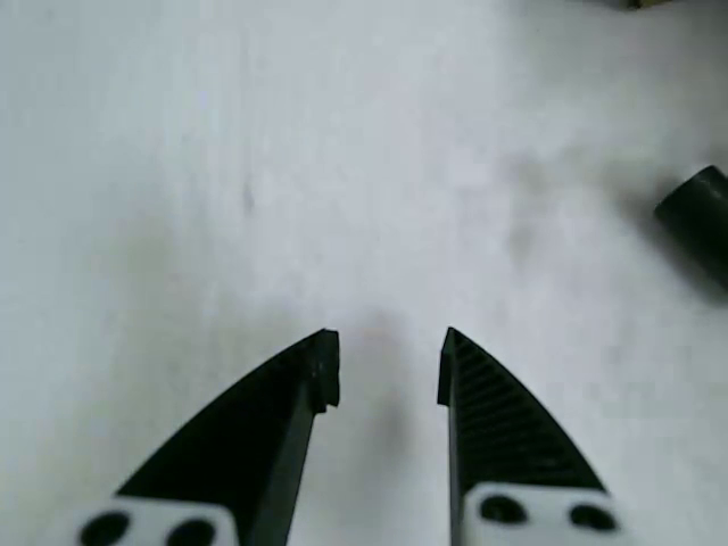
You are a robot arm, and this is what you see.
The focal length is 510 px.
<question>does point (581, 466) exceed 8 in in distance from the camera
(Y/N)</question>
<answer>N</answer>
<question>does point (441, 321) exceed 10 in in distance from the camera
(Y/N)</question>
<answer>N</answer>
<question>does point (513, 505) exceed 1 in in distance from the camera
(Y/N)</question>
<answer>Y</answer>
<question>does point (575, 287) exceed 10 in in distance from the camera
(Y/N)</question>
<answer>N</answer>
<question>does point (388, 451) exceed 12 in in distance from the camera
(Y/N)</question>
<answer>N</answer>
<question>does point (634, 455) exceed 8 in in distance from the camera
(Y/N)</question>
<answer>N</answer>
